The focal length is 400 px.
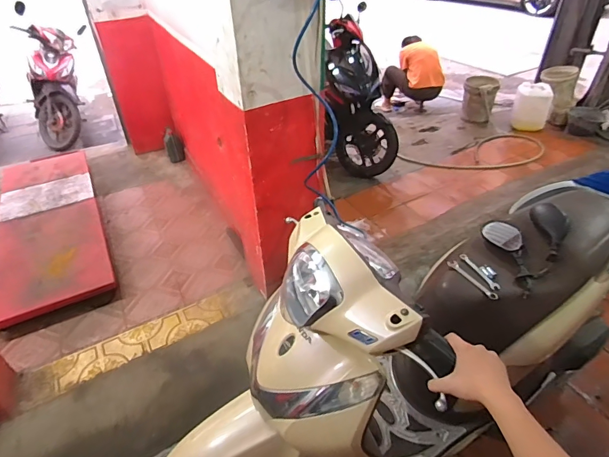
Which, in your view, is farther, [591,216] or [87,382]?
[87,382]

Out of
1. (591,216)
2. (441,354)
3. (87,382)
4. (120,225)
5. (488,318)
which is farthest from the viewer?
(120,225)

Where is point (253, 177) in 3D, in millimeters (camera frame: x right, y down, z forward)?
(-207, -211, 1633)

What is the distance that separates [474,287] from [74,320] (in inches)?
76.10

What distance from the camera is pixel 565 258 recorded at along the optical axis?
3.810ft

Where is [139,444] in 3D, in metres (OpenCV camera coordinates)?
(-0.652, 0.849, 1.601)

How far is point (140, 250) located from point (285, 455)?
1890 mm

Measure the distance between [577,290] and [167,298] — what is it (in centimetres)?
177.5

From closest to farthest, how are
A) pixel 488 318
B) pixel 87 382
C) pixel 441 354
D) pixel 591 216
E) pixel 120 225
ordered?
pixel 441 354
pixel 488 318
pixel 591 216
pixel 87 382
pixel 120 225

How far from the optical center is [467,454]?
1.509 meters

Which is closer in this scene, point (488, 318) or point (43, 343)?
point (488, 318)

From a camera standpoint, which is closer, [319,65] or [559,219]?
[559,219]

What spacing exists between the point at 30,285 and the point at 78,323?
1.107 feet

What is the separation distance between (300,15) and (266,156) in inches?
20.82

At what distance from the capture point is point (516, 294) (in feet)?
3.622

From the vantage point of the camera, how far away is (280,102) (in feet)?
4.906

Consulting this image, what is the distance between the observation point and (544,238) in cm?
120.2

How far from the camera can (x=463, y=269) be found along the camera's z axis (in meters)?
1.187

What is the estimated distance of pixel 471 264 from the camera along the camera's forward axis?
3.950 feet

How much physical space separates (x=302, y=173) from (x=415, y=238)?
3.196 ft

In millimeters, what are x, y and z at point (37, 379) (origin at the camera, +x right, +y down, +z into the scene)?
(-1194, 674, 1800)

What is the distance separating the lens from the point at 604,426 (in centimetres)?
151.1

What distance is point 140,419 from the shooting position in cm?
164.1
